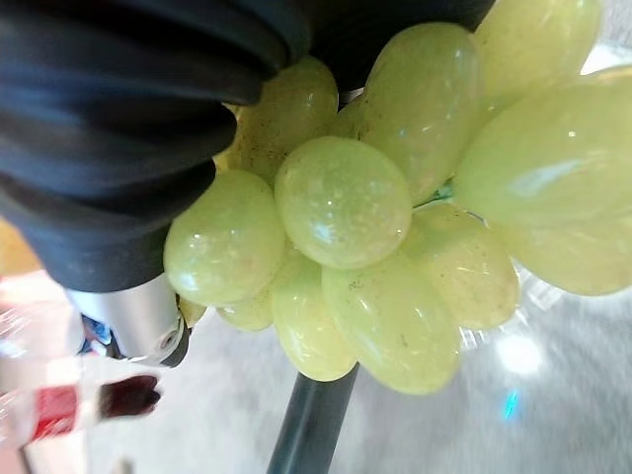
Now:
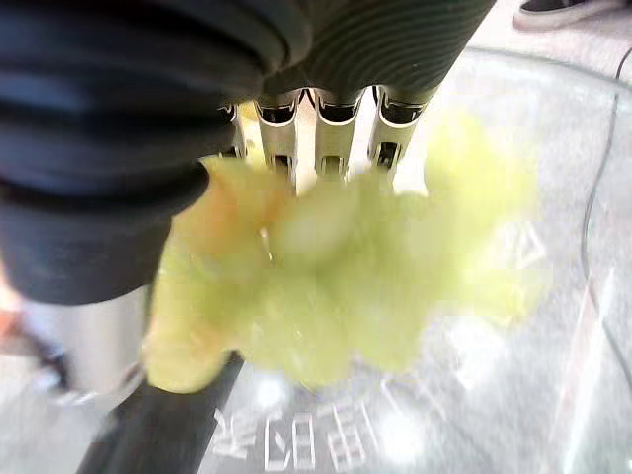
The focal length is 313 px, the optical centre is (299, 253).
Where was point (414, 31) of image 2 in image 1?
on the gripper
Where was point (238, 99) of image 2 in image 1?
on the gripper
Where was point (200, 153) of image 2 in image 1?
on the gripper
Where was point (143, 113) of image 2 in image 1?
on the gripper
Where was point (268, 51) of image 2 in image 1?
on the gripper
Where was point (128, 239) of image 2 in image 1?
on the gripper
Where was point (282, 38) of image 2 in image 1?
on the gripper
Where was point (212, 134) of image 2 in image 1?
on the gripper
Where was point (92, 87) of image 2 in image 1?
on the gripper
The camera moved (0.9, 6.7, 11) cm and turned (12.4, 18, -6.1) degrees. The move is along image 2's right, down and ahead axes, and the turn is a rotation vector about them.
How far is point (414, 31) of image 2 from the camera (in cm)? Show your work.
In image 1: it moves with the camera, so can't triangulate
Depth by eye ≈ 7.0 cm
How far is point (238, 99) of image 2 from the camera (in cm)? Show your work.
In image 1: it moves with the camera, so can't triangulate
Depth by eye ≈ 6.8 cm
